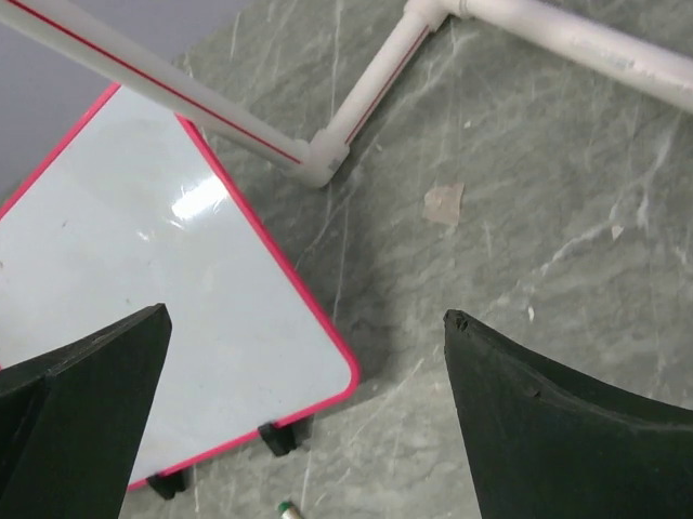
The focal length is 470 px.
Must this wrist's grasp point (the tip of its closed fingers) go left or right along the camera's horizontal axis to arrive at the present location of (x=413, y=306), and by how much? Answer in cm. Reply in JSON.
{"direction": "right", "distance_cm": 6.5}

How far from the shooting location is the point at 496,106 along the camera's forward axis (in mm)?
362

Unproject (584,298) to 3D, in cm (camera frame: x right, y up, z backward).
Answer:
(15.2, -2.5, -30.8)

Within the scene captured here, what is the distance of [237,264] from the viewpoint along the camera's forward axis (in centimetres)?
33.5

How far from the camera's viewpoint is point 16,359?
0.441 metres

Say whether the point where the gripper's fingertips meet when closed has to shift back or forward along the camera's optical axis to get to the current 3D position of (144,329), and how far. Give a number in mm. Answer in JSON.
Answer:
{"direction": "back", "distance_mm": 21}

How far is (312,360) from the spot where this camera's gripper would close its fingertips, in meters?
0.204

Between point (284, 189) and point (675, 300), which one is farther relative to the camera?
point (284, 189)

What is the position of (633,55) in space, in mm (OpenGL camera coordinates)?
(177, 126, -296)

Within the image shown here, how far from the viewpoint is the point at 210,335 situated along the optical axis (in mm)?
363

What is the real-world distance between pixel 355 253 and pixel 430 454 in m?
0.167

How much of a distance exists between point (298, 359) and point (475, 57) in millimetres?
275

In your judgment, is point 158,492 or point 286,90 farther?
point 286,90

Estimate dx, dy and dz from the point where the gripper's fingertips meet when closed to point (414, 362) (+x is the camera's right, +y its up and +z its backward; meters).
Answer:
(0.064, -0.060, -0.209)

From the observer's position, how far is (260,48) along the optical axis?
516 millimetres

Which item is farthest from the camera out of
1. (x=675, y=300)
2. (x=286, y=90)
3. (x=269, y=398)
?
(x=286, y=90)

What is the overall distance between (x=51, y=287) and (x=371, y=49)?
359 millimetres

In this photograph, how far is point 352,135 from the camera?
408mm

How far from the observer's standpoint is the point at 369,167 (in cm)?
41.2

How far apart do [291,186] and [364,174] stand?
0.080 metres

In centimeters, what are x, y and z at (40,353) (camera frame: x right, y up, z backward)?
(-29.1, -8.9, -42.8)

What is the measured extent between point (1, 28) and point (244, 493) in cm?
57.0

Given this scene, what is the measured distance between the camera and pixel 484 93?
36.9 cm

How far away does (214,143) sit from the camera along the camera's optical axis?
525 mm

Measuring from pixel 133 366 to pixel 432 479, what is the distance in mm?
274

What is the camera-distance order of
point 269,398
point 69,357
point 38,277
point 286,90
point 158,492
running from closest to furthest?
1. point 69,357
2. point 269,398
3. point 38,277
4. point 158,492
5. point 286,90
